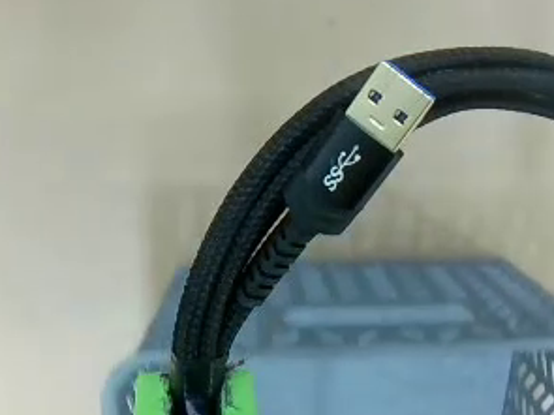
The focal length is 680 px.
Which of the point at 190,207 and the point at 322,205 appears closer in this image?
the point at 322,205

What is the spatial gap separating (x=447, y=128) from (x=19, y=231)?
0.776 ft

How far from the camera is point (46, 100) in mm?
334

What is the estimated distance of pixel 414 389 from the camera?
38.6 cm

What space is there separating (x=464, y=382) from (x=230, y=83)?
8.66 inches

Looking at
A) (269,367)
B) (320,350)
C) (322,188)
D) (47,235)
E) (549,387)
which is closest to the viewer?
(322,188)

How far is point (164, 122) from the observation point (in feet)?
1.118

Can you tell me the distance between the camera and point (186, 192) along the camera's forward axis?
35.1 centimetres

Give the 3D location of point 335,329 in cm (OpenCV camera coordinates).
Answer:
(2.3, 4.7, 26.2)

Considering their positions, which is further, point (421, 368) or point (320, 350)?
point (421, 368)

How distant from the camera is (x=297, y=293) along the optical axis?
0.308 metres

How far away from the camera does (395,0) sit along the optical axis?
330 mm

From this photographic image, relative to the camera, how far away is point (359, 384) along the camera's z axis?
384mm

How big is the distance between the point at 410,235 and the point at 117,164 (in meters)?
0.160

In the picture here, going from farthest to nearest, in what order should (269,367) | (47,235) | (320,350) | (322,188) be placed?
(269,367)
(47,235)
(320,350)
(322,188)

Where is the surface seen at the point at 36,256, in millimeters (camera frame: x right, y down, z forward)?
(-132, 27, 357)

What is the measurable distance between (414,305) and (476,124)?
11.3cm

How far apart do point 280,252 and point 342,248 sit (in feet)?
0.776

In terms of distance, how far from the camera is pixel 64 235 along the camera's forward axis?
35.4 cm

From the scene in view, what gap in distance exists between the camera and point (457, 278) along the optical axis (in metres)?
0.328

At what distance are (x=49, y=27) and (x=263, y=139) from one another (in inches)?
4.89

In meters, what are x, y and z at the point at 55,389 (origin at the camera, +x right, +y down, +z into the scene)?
(-0.131, 0.109, 0.379)

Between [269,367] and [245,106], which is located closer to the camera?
[245,106]
